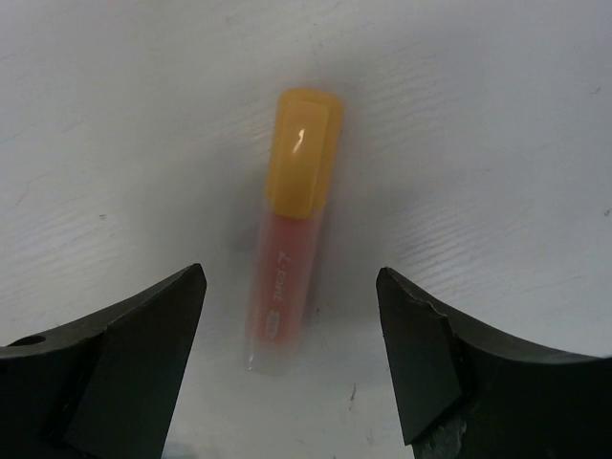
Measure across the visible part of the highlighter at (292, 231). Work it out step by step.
Real span ≈ 2.3 cm
Endpoints: (261, 226), (318, 235)
Span in pixels = √((318 − 261)² + (235 − 226)²) = 58 px
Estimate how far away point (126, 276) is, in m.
0.165
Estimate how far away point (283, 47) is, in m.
0.135
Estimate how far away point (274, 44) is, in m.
0.135
